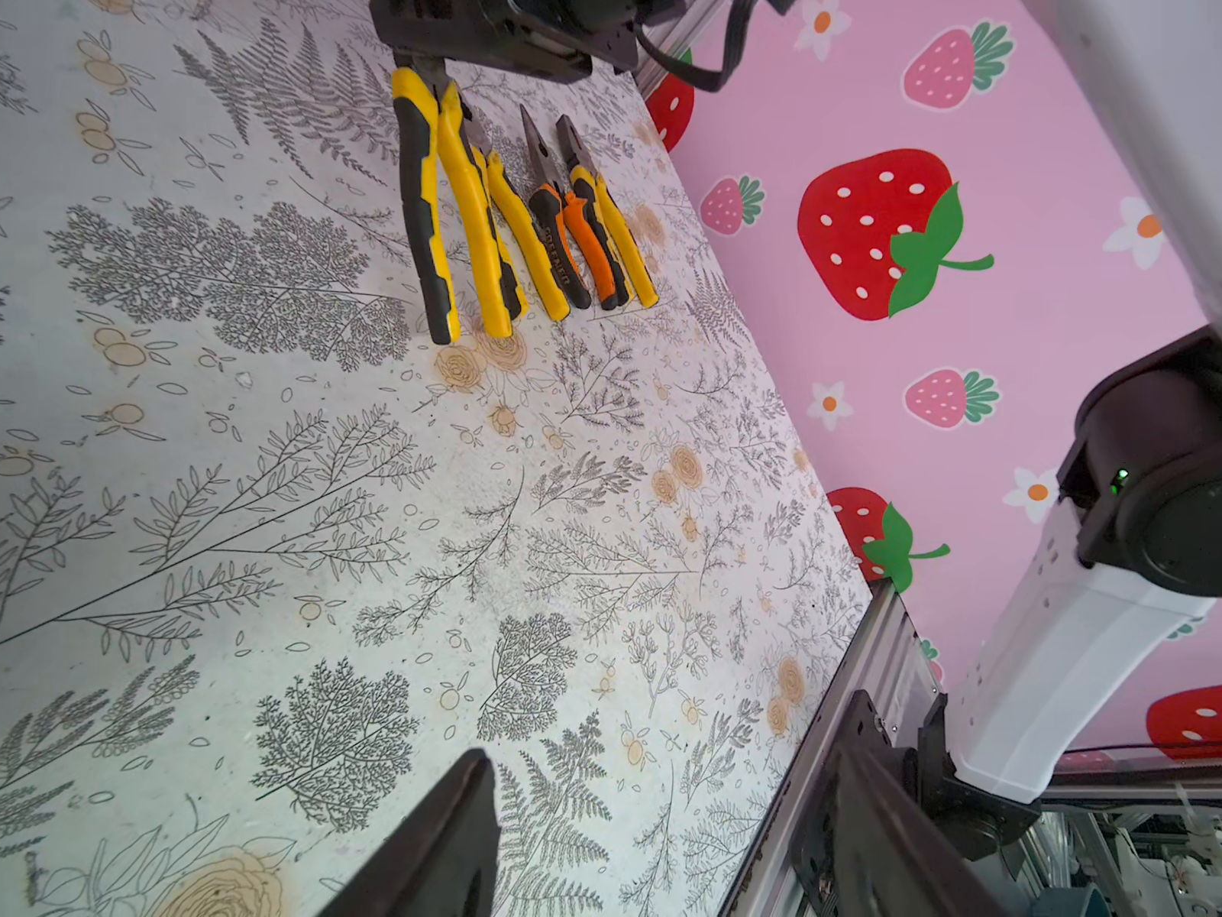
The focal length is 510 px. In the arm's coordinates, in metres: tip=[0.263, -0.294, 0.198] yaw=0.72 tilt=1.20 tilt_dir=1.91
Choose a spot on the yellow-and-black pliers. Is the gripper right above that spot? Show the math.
Yellow-and-black pliers: pixel (435, 119)
Spot straight below the gripper: (369, 802)
Error right in the picture ~ -0.077 m (measured parallel to the ground, though from here the point appears right of the landing spot)
Error up in the picture ~ 0.260 m
Picture right, in the arm's axes = (cos(yaw), sin(yaw)) = (cos(0.72), sin(0.72)) = (0.752, 0.659)
Picture up, in the arm's axes = (-sin(yaw), cos(yaw)) = (-0.659, 0.752)
Move = error right * picture right + error up * picture up = -0.077 * (0.752, 0.659) + 0.260 * (-0.659, 0.752) = (-0.229, 0.145) m
New position = tip + move = (0.263, -0.294) + (-0.229, 0.145) = (0.034, -0.149) m
Length of the move = sqrt((-0.229)**2 + 0.145**2) = 0.271 m
Lined up (within 0.02 m)? 0.271 >= 0.02, so no
